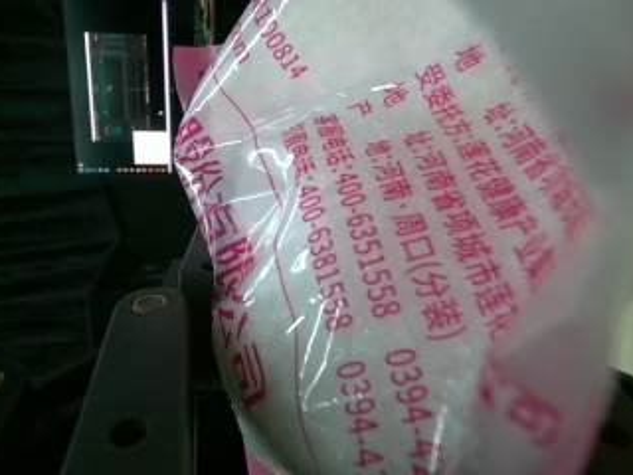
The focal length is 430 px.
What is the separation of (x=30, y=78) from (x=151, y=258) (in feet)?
4.68

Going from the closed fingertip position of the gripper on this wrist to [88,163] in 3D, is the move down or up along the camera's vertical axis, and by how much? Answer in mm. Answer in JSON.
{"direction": "up", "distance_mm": 452}

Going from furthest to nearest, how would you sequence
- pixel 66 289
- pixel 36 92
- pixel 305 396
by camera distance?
1. pixel 66 289
2. pixel 36 92
3. pixel 305 396

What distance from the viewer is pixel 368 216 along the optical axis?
0.08 meters

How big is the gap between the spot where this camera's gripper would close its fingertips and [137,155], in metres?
2.66

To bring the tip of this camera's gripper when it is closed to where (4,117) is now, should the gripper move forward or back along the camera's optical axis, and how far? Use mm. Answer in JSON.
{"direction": "forward", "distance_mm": 2491}

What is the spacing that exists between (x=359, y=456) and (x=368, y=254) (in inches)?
1.24

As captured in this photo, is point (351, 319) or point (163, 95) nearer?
point (351, 319)

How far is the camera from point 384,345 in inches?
2.70

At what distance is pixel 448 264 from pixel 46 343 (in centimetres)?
359.1

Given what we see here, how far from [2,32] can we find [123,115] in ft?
3.24

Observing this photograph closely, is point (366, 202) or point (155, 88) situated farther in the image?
point (155, 88)

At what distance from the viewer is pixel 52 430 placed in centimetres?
5.9

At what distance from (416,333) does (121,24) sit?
2761 mm

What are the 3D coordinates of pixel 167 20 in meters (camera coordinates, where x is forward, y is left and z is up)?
(2.297, 0.825, 1.196)

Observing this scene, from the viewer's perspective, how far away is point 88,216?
278.4cm

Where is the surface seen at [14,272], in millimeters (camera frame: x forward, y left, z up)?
(2837, 2122, -244)

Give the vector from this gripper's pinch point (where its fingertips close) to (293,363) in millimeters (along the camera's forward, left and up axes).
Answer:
(-39, 4, -19)

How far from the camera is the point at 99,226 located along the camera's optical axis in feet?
9.18

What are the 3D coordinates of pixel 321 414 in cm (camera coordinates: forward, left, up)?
(6.9, -0.1, -2.8)

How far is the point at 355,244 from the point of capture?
0.244ft

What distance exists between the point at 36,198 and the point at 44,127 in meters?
0.48

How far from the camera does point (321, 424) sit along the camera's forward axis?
6.9 cm

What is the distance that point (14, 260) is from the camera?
2.82 meters

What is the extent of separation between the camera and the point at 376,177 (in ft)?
0.26

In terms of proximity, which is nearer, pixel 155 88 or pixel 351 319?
pixel 351 319

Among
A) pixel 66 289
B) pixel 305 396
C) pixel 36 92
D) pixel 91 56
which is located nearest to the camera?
pixel 305 396
